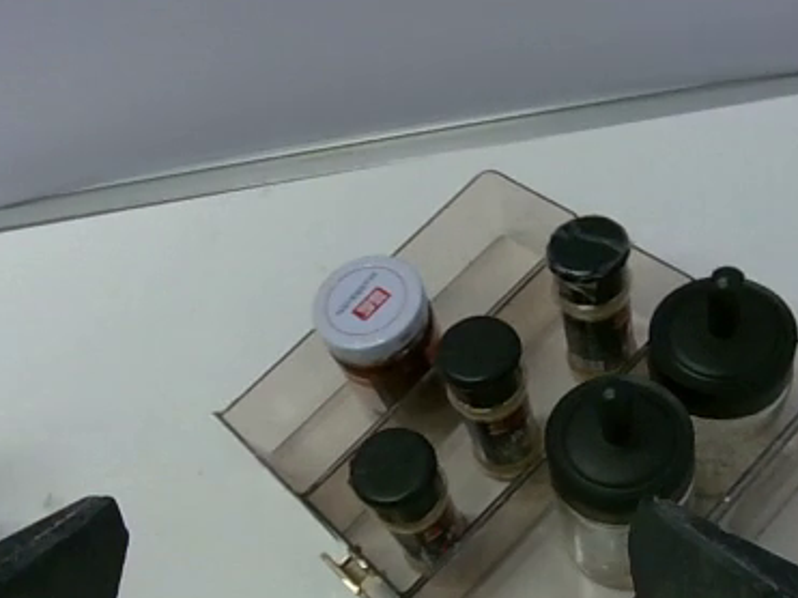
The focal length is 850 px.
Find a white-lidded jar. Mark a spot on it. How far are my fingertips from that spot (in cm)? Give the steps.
Where the fingertips would meet: at (371, 513), depth ≈ 14.9 cm
White-lidded jar: at (371, 310), depth ≈ 44.0 cm
Ahead = object depth - fingertip depth = 44.0 - 14.9 = 29.1 cm
Right of the fingertips ≈ 0.0 cm
Down from the fingertips ≈ -6.4 cm
Straight-line distance = √(ahead² + right² + down²) = √(29.1² + 0.0² + (-6.4)²) = 29.8 cm
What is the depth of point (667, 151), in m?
0.56
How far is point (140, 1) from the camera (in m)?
0.57
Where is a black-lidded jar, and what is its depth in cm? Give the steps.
Location: (480, 349)
Edges: (456, 411), (524, 384)
Span in the image = √((524 - 456)² + (411 - 384)²) = 73 px
Physical span ≈ 3.7 cm
Distance = focal length × physical span / span in the image = 850 × 3.7 / 73 = 43.1 cm
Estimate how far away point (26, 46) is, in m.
0.61
